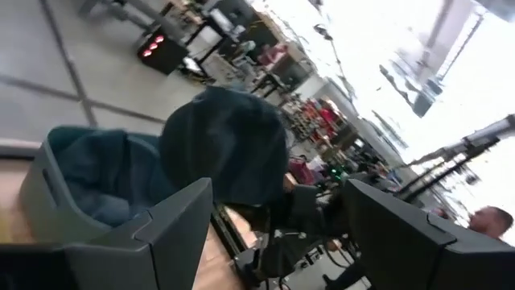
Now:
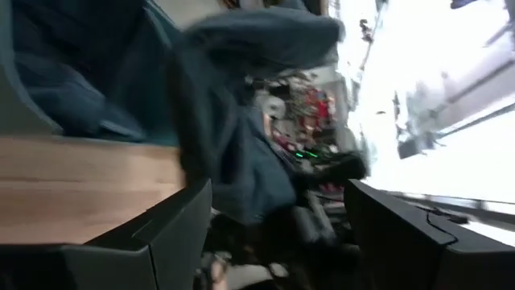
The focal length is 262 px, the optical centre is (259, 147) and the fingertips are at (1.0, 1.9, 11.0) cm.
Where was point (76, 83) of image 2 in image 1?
[109, 201]
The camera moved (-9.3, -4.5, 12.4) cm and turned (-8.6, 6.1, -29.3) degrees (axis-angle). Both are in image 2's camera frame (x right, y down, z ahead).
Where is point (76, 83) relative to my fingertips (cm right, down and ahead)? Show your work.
Same point in image 1: (109, 201)
Lens distortion: small, but the parallax is too slight for a reliable depth
Depth by eye ≈ 26.3 cm
Right of the camera ≈ -18.6 cm
Down from the camera ≈ -6.5 cm
From the fingertips = (right, down, depth) - fingertips = (-18.6, -6.5, 26.3) - (1.0, 1.9, 11.0) = (-19.6, -8.4, 15.3) cm
Would the fingertips close on that exact spot? no
